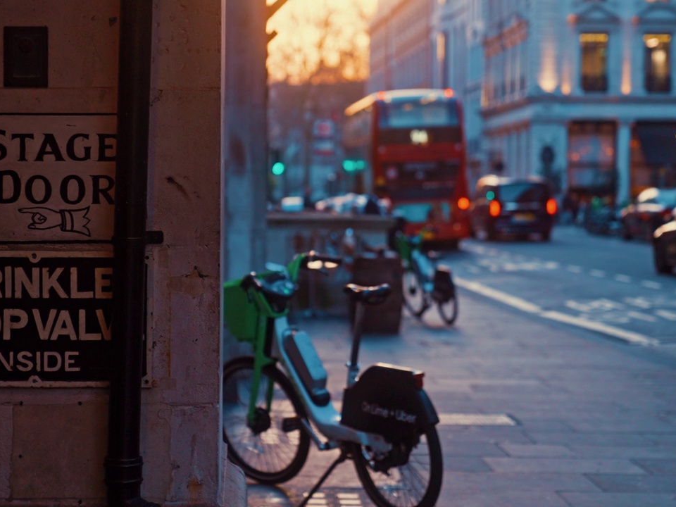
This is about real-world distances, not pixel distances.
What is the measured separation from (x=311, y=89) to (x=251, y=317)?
2007 inches

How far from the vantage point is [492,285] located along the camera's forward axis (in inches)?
847

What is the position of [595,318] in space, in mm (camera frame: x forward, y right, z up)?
(16018, 3340, -845)

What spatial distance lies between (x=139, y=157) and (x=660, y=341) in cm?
1056

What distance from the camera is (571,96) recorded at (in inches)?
2360

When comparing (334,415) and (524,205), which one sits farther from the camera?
(524,205)

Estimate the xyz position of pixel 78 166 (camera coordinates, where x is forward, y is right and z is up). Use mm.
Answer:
(4002, -846, 283)

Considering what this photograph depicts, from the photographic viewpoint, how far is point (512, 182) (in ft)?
115

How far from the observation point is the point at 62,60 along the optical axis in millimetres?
3990

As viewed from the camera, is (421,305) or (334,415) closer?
(334,415)

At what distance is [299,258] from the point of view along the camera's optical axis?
21.0 ft

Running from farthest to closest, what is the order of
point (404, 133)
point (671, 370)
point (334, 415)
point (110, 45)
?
point (404, 133)
point (671, 370)
point (334, 415)
point (110, 45)

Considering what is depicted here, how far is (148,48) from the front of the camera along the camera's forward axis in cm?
389

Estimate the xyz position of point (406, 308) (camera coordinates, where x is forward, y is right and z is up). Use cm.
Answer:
(1753, 98, -79)

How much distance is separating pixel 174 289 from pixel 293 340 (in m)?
2.19

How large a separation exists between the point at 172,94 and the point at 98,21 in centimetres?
34

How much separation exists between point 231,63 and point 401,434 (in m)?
5.09

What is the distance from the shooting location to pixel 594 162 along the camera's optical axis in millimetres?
60061

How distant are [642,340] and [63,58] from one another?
10662 mm

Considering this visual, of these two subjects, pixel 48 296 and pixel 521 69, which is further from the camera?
pixel 521 69

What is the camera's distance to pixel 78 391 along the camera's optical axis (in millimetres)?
4025

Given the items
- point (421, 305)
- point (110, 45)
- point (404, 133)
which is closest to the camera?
point (110, 45)

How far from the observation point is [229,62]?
988 cm
